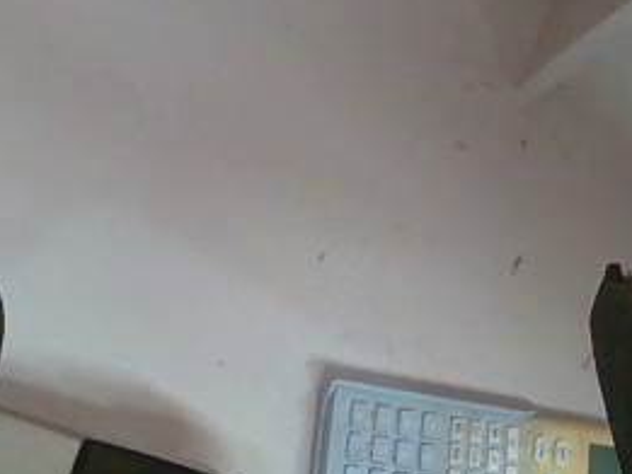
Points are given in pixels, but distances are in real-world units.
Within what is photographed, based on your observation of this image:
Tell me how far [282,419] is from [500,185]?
0.16m

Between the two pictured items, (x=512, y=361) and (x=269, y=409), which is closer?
(x=269, y=409)

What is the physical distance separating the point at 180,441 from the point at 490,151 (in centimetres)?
20.4

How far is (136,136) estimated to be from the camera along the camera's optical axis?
1.377 ft

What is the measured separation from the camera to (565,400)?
17.62 inches

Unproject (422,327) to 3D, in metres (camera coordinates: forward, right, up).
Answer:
(0.436, 0.048, -0.041)

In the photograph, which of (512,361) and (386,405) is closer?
(386,405)

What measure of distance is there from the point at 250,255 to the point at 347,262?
4.5cm

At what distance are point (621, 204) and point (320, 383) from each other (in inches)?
7.26

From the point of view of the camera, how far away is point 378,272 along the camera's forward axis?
43.7cm

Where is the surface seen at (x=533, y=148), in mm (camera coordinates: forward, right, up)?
(477, 109, 45)

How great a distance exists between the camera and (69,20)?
424 mm

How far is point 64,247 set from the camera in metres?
0.40

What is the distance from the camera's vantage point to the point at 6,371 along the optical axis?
381mm

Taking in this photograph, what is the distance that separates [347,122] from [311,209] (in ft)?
0.16

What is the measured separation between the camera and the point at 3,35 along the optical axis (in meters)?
0.41

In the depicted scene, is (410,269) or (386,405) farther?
(410,269)

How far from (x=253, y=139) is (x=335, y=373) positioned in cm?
11.2

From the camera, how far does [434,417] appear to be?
16.19 inches

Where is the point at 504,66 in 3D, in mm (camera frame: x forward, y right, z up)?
(484, 97, 88)

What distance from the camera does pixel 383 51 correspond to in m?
0.47
